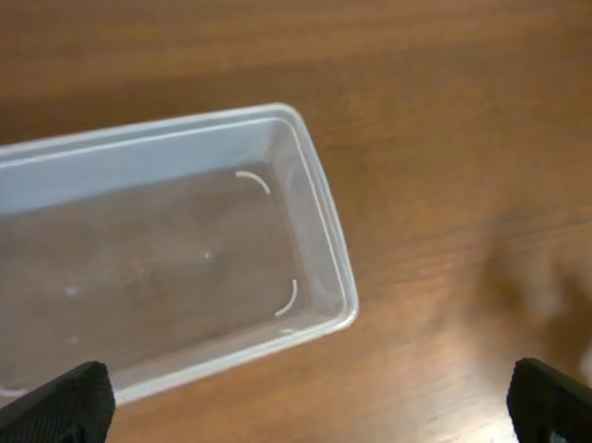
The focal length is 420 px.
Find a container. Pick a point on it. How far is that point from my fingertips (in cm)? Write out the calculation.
Where the fingertips would meet: pixel (309, 383), depth ≈ 9.5 cm
Container: pixel (128, 246), depth ≈ 38.7 cm
Ahead = object depth - fingertip depth = 38.7 - 9.5 = 29.2 cm
Right of the fingertips ≈ -16.9 cm
Down from the fingertips ≈ -2.2 cm
Distance = √(ahead² + right² + down²) = √(29.2² + (-16.9)² + (-2.2)²) = 33.8 cm
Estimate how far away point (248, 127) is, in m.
0.344
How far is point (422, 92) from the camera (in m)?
0.501
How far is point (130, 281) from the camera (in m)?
0.381
